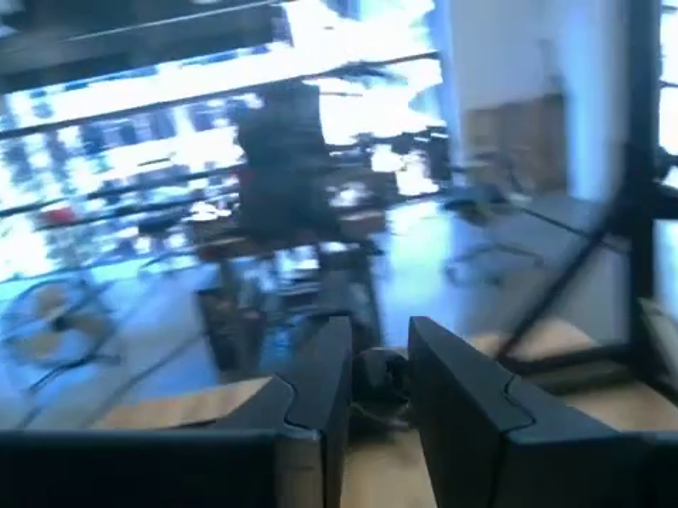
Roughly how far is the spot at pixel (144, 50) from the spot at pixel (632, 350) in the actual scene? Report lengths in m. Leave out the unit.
4.41
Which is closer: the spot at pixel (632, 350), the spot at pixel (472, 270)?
spot at pixel (632, 350)
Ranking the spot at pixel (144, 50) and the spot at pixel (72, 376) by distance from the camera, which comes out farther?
spot at pixel (144, 50)
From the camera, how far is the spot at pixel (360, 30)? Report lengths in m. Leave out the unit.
3.84
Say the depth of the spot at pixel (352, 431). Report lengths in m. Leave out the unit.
0.54
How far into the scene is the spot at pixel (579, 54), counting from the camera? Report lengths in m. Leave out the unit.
3.70
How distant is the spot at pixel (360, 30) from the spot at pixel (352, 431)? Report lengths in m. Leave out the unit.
3.91
